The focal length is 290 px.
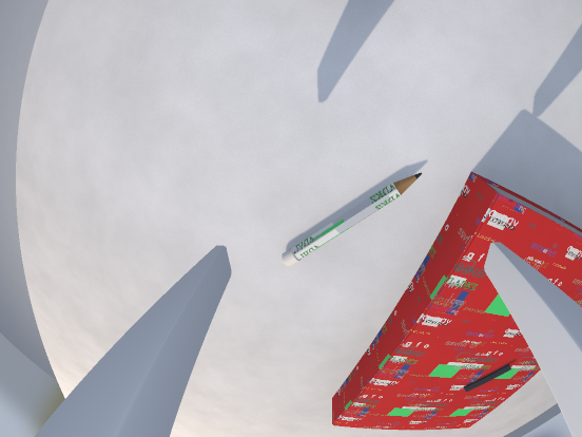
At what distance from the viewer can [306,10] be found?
0.109m

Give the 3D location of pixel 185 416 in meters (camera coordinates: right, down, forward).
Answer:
(-0.154, 0.262, 0.318)

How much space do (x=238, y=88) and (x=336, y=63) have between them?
47mm

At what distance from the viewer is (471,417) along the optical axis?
0.676 feet

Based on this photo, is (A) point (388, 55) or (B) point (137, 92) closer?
(A) point (388, 55)

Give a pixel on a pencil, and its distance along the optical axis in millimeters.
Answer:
(348,220), 146 millimeters

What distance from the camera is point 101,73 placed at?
13.1 cm

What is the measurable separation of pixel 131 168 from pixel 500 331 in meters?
0.252

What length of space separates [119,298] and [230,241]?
12.9cm

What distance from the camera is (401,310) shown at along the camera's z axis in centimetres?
16.9

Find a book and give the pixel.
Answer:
[468,316]

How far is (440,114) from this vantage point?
0.399 feet

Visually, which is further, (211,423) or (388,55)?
(211,423)

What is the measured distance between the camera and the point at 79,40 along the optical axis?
122 mm

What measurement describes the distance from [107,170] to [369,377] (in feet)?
0.732

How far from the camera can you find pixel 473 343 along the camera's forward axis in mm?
150

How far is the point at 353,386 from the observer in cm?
20.3

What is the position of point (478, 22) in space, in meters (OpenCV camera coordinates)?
(0.084, -0.095, 0.096)
